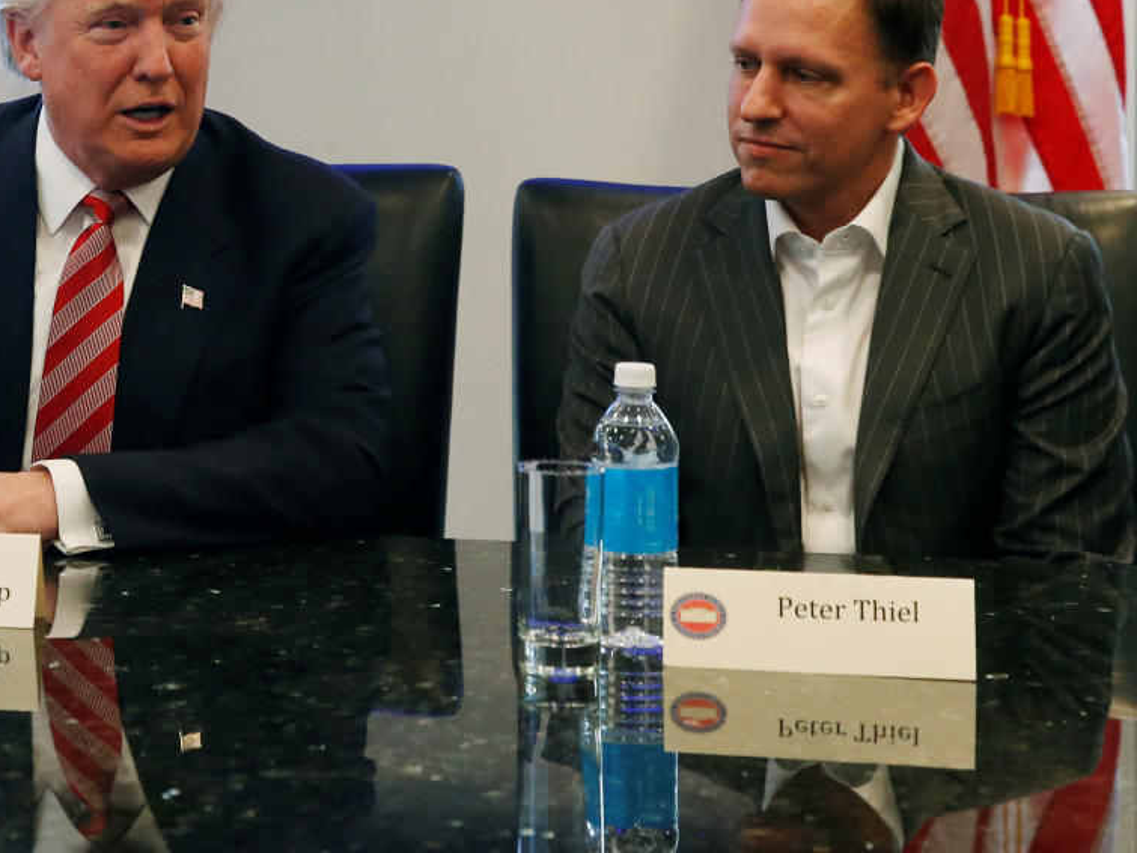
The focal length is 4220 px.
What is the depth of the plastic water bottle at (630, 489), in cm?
299.9
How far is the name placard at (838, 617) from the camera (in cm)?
292.9
